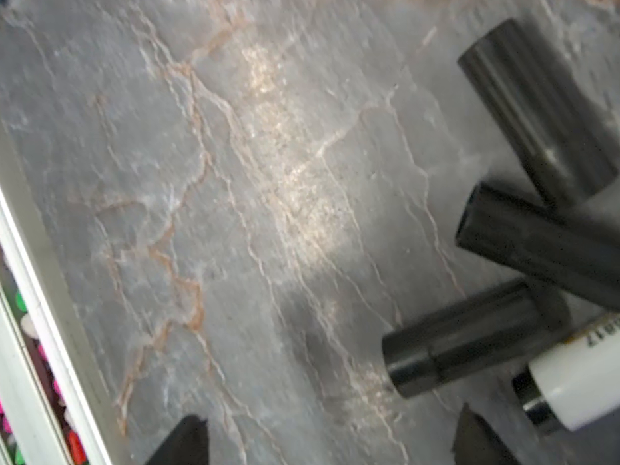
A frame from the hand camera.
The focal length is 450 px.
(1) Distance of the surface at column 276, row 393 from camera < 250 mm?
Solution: yes
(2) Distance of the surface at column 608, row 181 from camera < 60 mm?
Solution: no
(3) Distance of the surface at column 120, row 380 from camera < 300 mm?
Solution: yes
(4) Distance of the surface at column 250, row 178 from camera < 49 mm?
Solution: no
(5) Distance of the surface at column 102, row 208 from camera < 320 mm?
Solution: yes
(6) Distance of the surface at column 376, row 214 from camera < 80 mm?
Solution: no
